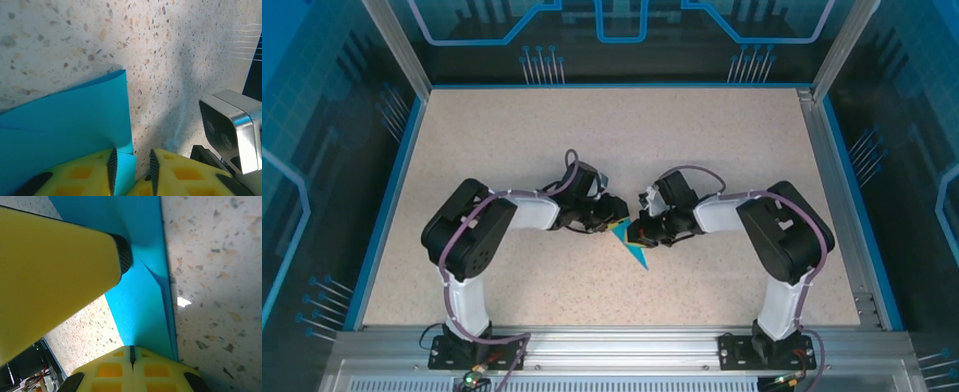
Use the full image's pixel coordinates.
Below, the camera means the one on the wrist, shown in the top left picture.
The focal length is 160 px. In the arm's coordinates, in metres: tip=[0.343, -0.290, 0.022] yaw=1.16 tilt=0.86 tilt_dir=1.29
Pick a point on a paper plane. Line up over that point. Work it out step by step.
Paper plane: pixel (65, 130)
Going straight down, the gripper lands at: (122, 149)
Offset right in the picture ≈ -0.032 m
Offset up in the picture ≈ 0.029 m
Picture right, in the arm's axes = (cos(yaw), sin(yaw)) = (cos(1.16), sin(1.16)) = (0.399, 0.917)
Picture up, in the arm's axes = (-sin(yaw), cos(yaw)) = (-0.917, 0.399)
Move = offset right × picture right + offset up × picture up = -0.032 × (0.399, 0.917) + 0.029 × (-0.917, 0.399) = (-0.039, -0.018) m
Goal = tip + move = (0.343, -0.290) + (-0.039, -0.018) = (0.304, -0.308) m
Distance to move = √((-0.039)² + (-0.018)²) = 0.043 m
Lined up to begin with (within 0.02 m)? 0.043 ≥ 0.02, so no
